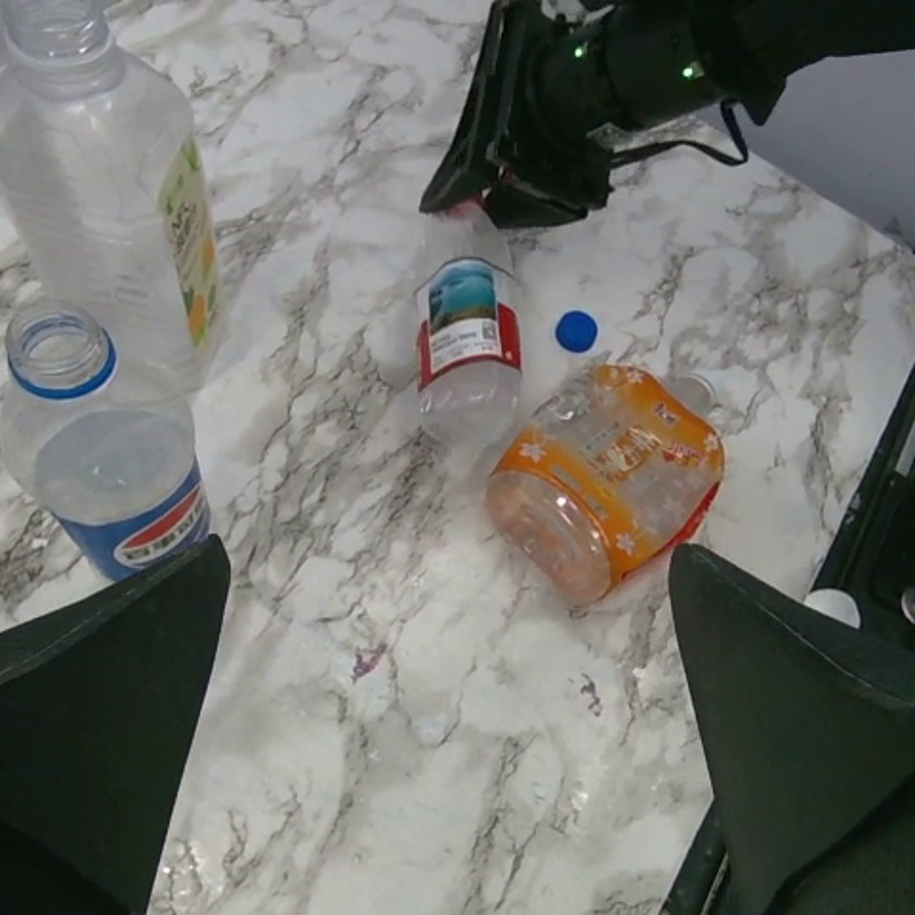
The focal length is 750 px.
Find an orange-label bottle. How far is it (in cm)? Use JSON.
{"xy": [609, 479], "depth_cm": 44.5}
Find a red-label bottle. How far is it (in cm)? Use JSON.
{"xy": [469, 344], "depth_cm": 39.7}
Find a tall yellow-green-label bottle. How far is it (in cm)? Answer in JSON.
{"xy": [103, 191], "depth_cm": 33.7}
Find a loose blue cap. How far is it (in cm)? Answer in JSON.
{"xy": [574, 330], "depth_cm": 55.3}
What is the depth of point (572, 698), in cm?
44.3
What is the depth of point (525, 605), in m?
0.462
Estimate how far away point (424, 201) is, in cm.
46.2
